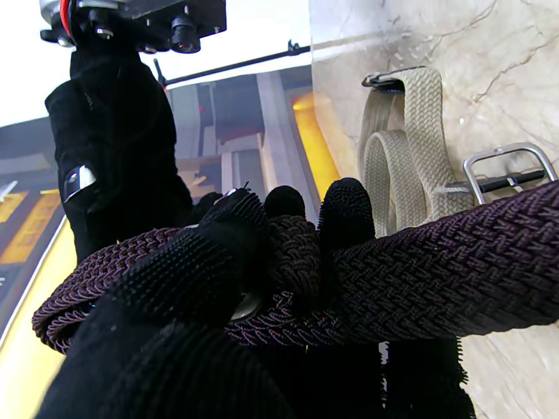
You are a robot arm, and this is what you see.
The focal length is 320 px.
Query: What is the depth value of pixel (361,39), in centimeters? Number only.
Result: 44.2
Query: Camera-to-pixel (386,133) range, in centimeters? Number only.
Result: 35.8
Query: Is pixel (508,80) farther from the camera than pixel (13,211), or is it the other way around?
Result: pixel (13,211)
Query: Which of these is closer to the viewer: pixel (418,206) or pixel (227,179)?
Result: pixel (418,206)
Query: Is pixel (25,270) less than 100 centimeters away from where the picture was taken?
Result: Yes
